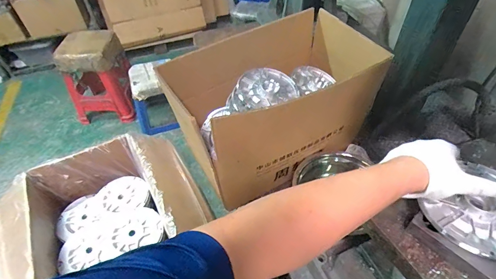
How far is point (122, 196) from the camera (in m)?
0.79
